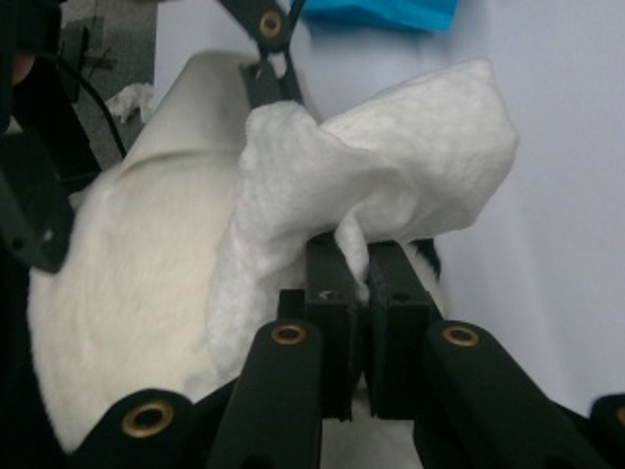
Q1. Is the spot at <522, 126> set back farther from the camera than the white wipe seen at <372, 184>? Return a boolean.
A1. True

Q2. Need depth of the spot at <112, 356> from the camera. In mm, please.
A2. About 109mm.

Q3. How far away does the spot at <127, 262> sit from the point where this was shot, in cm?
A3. About 11.0cm.

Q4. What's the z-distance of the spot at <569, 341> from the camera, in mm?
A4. About 217mm.

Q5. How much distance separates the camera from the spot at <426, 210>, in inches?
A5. About 3.9in.

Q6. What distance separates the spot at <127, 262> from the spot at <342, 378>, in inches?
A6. About 2.6in.

